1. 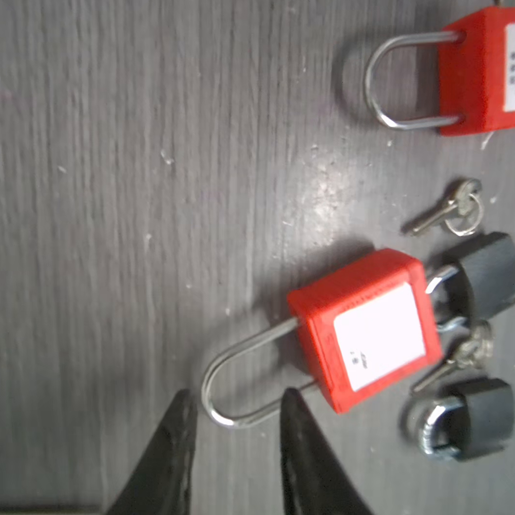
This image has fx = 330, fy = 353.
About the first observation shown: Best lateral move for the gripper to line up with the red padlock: right.
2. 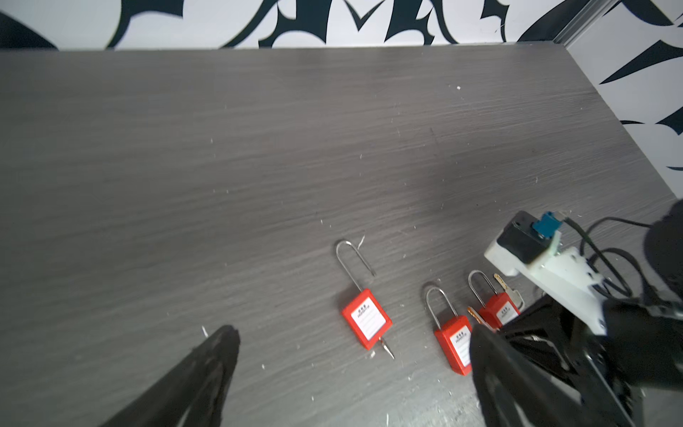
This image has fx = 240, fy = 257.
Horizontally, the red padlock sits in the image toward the right.
